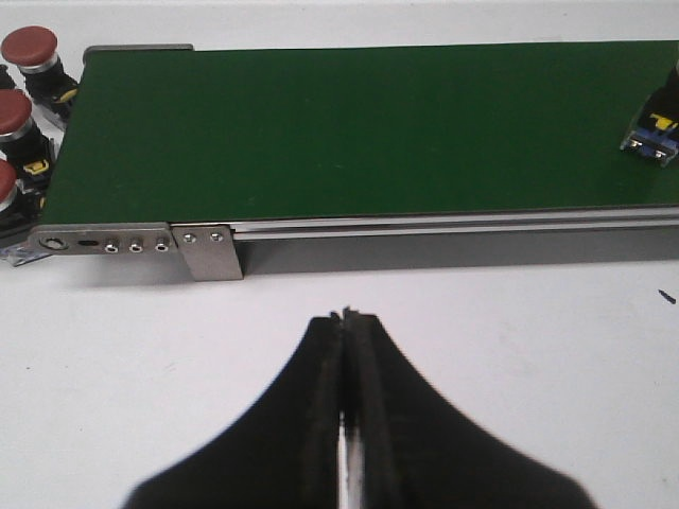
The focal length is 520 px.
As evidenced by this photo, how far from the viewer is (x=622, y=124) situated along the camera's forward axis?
0.35 meters

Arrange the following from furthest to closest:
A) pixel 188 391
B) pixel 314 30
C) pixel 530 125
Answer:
pixel 314 30, pixel 530 125, pixel 188 391

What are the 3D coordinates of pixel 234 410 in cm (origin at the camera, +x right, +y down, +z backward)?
(-6.4, 11.0, -31.9)

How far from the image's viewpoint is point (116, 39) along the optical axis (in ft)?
1.60

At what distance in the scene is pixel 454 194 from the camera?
31.9 centimetres

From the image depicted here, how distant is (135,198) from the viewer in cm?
31.2

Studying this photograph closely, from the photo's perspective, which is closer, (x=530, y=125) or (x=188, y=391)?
(x=188, y=391)

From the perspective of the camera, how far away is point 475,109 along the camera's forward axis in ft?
1.17

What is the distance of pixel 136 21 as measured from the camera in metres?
0.50

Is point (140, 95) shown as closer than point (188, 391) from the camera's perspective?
No

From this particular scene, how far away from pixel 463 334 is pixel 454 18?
328mm

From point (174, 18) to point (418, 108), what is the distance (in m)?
0.29

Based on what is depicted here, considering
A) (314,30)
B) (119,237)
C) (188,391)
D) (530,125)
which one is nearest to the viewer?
(119,237)

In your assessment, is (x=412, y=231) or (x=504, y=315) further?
(x=504, y=315)

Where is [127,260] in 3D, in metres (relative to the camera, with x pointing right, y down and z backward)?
(-0.150, 0.021, -0.369)

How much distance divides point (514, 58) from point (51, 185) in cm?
32.4

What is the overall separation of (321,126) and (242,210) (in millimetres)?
82

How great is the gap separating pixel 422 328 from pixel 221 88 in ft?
0.70

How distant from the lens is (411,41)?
0.50 m

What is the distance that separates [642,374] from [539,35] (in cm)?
32.9

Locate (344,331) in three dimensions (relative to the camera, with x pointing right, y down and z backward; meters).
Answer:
(0.001, 0.023, -0.117)

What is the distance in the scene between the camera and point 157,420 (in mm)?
314

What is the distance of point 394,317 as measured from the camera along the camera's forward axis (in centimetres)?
35.2
